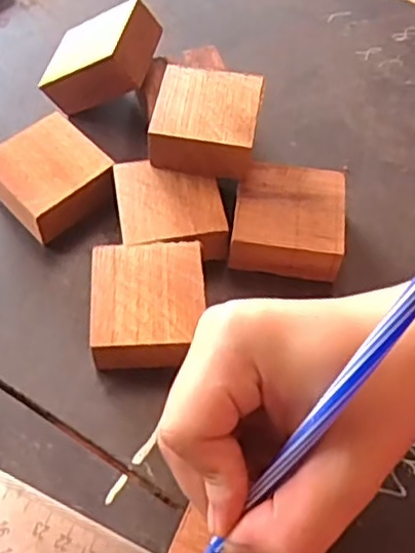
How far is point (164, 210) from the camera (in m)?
0.35
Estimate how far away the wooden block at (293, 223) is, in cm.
36.2
